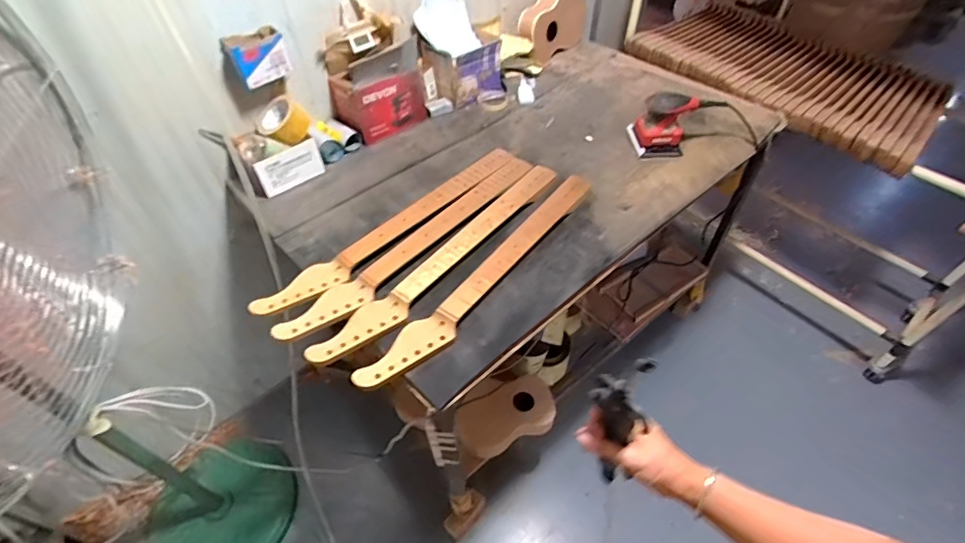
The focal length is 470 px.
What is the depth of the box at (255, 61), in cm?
97.4
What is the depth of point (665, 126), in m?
1.055
